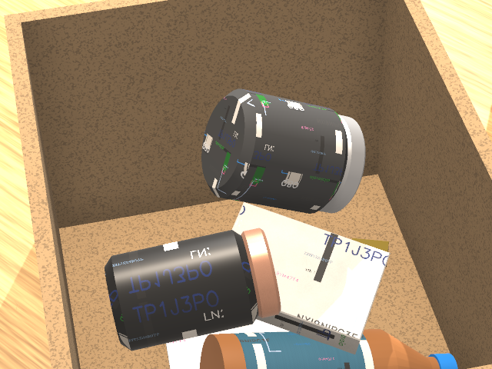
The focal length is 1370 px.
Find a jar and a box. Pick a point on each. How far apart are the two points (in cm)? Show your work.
Jar: at (282, 153), depth ~ 94.8 cm
Box: at (318, 277), depth ~ 95.2 cm
Gap in the image plane ~ 9.0 cm
Depth gap = 95.2 - 94.8 = 0.4 cm
Total distance = sqrt(gap in the image plane**2 + depth gap**2) = sqrt(9.0**2 + 0.4**2) = 9.0 cm
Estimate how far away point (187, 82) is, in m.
1.073
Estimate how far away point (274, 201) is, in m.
0.972
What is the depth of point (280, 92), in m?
1.100
